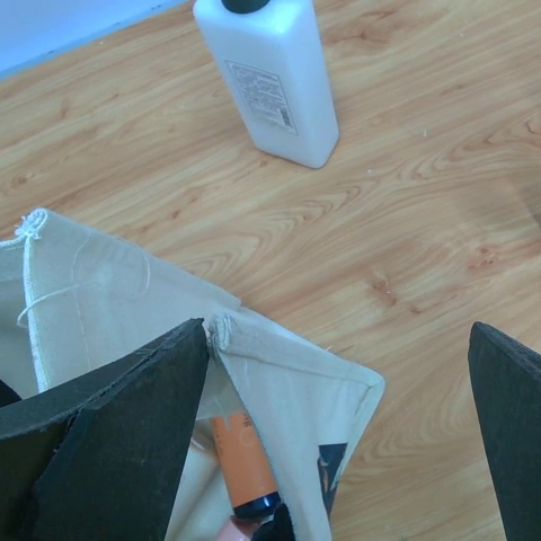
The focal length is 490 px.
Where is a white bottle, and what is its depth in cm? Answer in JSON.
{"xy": [260, 33], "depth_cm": 31.5}
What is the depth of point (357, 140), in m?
0.464
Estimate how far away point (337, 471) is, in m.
0.338
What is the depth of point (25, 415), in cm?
7.7
